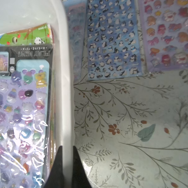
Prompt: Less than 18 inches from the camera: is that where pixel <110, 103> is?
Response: Yes.

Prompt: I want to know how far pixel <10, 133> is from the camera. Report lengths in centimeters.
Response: Around 10.0 centimeters.

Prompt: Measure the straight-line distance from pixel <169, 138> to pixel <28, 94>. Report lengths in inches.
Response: Around 8.5 inches.

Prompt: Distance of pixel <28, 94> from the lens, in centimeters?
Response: Around 9.9 centimeters.

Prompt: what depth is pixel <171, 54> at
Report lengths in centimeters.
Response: Around 21.3 centimeters.

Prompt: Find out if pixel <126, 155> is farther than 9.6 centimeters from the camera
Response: Yes.

